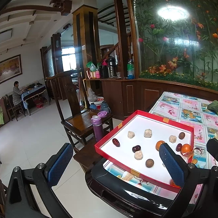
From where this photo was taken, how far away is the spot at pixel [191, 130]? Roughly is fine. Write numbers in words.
three hundred one millimetres

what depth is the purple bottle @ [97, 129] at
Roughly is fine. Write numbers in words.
six hundred sixty-one millimetres

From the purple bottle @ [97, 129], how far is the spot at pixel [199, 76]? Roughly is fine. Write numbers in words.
one thousand five hundred two millimetres

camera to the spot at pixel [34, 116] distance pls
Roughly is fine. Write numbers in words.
two thousand five hundred seventy-seven millimetres

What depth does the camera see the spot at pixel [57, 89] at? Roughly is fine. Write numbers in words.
three thousand four hundred eighty-two millimetres

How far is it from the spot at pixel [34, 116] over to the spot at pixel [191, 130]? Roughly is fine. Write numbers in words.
three thousand four hundred fifty-nine millimetres

